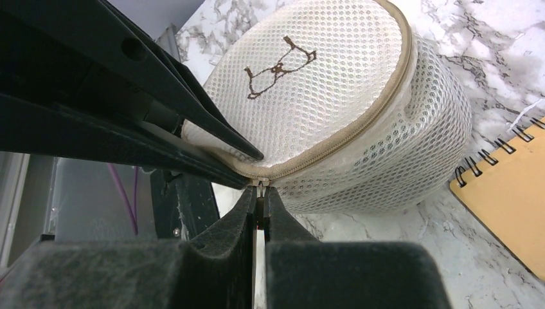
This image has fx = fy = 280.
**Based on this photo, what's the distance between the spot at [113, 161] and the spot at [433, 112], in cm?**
Around 16.0 centimeters, point to point.

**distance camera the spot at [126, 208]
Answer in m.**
The spot at [126, 208] sits about 0.486 meters away.

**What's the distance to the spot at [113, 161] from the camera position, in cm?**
Close to 11.8 centimeters.

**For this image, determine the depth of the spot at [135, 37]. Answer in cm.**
10.6 centimeters or so.

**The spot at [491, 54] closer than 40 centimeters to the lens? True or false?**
true

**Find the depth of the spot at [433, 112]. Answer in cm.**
Roughly 14.9 centimeters.

